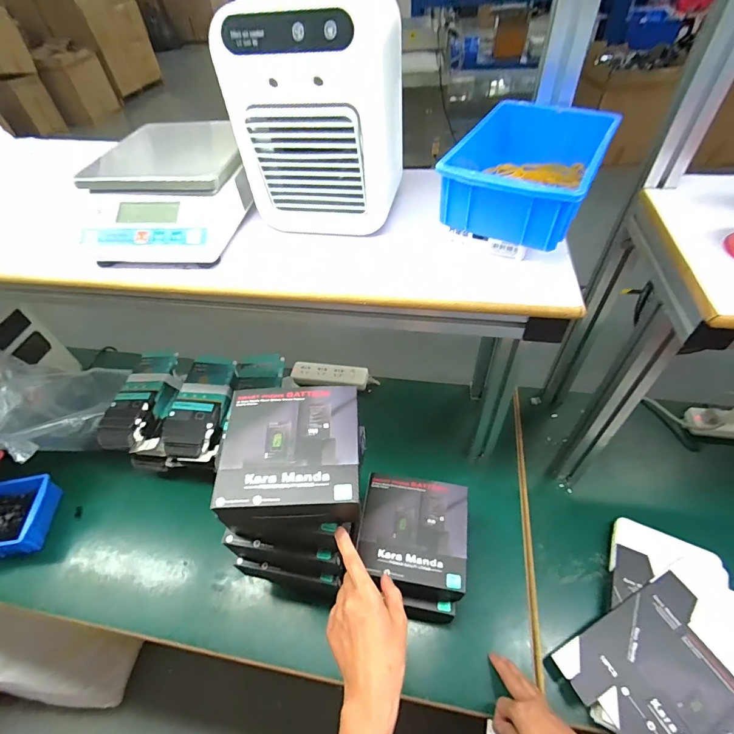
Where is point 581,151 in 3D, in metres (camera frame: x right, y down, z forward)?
(0.250, -0.251, 0.459)

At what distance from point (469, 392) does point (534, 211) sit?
59.2 centimetres

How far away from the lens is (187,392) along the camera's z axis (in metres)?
0.737

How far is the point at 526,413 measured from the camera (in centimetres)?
89.5

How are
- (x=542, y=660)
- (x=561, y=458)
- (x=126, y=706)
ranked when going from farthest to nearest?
1. (x=126, y=706)
2. (x=561, y=458)
3. (x=542, y=660)

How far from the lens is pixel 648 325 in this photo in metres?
0.491

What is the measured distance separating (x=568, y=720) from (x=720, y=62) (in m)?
0.827

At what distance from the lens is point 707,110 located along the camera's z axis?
443 mm

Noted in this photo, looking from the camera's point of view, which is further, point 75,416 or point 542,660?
point 75,416

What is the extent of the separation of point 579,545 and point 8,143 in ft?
3.381

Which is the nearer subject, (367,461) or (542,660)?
(542,660)

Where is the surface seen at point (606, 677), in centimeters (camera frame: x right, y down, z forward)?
(33.3, 43.1, 54.8)

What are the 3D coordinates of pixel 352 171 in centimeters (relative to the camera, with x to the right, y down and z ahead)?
(-1.6, -20.4, 41.3)

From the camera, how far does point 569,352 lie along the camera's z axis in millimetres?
780

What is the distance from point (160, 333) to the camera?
7.314 feet

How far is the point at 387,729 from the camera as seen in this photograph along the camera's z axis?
34.7 centimetres

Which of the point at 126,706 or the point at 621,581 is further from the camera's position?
the point at 126,706

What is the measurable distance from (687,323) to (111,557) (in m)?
0.954

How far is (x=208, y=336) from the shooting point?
238.6 centimetres

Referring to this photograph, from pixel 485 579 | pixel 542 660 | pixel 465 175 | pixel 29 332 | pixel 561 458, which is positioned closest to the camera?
pixel 465 175

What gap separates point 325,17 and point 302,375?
0.705 meters

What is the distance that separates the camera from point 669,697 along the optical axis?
528mm

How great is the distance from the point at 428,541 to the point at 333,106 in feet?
1.830
